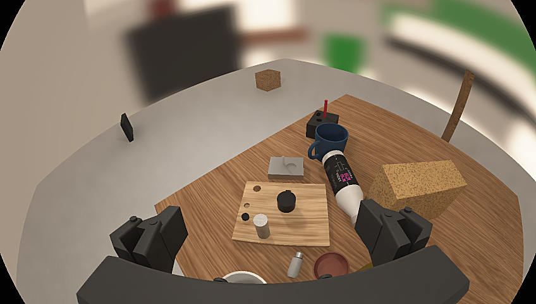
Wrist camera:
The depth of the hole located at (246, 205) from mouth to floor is 0.2 inches.
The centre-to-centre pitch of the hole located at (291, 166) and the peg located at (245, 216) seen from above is 6.7 inches.
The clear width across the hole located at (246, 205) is 0.5 inches.
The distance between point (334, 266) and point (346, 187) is 6.3 inches.
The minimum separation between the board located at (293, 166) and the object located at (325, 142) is 0.6 inches.
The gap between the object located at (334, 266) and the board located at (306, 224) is 0.5 inches.
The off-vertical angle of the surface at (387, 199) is 0 deg.
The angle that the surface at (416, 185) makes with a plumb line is 90 deg.
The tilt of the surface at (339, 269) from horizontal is 2 deg.
